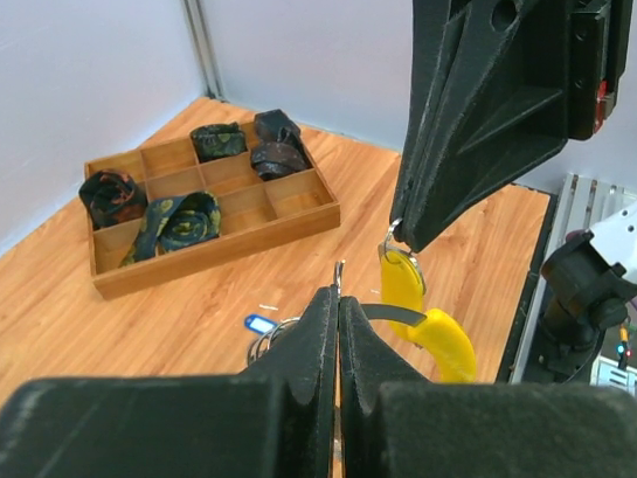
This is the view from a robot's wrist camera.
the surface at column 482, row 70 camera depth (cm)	14.4
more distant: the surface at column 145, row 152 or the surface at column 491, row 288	surface at column 145, row 152
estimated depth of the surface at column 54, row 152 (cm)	73.7
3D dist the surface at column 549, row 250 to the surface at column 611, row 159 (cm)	20.4
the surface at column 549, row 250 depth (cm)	64.0
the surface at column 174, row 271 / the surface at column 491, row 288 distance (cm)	43.3
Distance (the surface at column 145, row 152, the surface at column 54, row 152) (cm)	13.5
